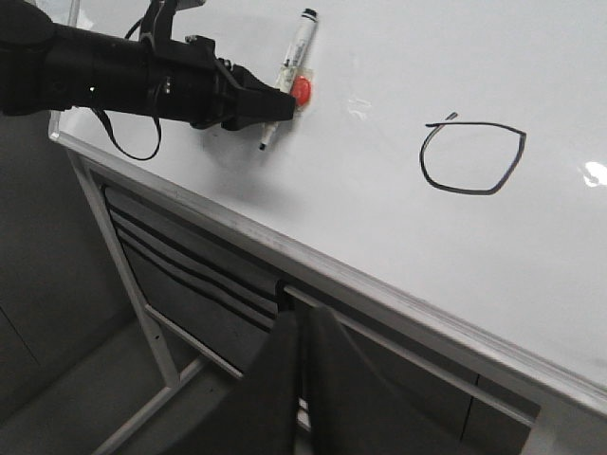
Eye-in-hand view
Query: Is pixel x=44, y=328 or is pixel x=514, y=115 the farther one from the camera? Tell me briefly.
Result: That would be pixel x=44, y=328.
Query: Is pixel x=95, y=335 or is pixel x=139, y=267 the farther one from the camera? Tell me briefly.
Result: That would be pixel x=95, y=335.
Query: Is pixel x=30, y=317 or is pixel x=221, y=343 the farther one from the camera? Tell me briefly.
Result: That would be pixel x=30, y=317.
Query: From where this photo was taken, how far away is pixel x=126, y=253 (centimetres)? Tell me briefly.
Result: That's 86.3 cm.
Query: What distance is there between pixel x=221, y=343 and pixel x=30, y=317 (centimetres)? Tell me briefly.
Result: Looks like 65.3 cm.
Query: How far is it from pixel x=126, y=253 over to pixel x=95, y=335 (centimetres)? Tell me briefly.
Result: About 61.6 cm apart.
